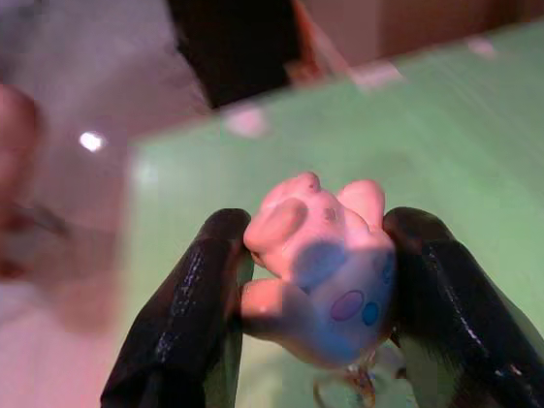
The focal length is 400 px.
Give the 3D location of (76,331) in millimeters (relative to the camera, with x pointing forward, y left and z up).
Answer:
(842, 412, -269)

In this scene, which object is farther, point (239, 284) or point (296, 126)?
point (296, 126)

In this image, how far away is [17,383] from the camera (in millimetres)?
812

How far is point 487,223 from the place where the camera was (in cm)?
24.4

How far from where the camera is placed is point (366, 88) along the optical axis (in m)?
0.37

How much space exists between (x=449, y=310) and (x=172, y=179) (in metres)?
0.30

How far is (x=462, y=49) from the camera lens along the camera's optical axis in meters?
0.38

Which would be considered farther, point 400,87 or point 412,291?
point 400,87

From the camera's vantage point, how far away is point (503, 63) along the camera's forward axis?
351 mm

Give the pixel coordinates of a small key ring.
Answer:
[345,396]

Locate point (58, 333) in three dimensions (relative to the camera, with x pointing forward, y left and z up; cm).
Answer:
(84.8, 45.1, -27.5)

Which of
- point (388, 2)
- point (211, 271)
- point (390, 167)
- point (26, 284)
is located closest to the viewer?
point (211, 271)

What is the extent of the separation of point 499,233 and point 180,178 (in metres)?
0.25

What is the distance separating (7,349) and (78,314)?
158mm

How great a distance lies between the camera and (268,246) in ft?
0.25

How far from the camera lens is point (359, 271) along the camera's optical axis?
0.244 feet

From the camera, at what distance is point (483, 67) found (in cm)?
35.3

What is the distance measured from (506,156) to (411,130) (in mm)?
73
